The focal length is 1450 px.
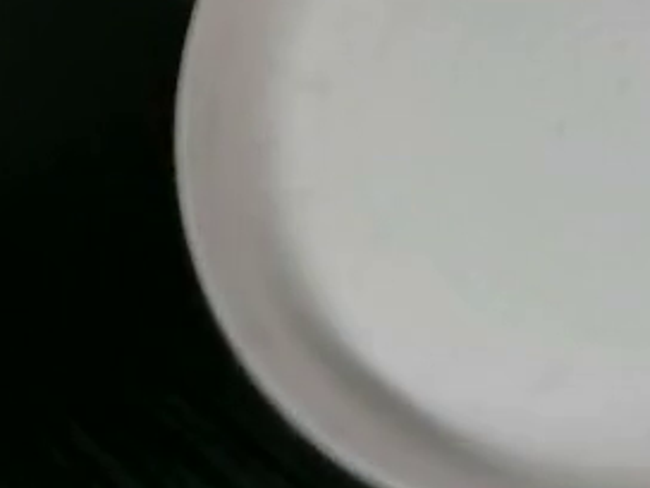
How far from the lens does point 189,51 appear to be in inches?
13.35

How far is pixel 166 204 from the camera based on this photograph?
340 millimetres

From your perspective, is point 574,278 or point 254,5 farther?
point 254,5

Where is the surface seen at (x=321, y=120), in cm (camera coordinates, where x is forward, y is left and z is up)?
(33.1, 0.1, 2.8)

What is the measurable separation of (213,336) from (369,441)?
46 millimetres

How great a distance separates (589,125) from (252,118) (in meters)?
0.079

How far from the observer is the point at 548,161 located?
309mm

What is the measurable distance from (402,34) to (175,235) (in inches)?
2.74

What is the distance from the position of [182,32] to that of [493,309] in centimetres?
10.8

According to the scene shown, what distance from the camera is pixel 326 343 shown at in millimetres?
314

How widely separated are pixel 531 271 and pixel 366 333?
1.50 inches

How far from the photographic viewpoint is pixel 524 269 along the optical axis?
0.304 meters

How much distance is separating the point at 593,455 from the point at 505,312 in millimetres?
36

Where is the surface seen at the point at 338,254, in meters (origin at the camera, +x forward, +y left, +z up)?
(0.320, -0.003, -0.002)

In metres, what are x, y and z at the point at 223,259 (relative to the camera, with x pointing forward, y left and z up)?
(0.329, 0.023, -0.004)

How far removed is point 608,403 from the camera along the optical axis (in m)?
0.288

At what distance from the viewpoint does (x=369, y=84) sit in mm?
330

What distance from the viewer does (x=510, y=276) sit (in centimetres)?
30.4

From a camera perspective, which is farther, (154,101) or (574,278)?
(154,101)

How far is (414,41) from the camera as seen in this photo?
0.329m
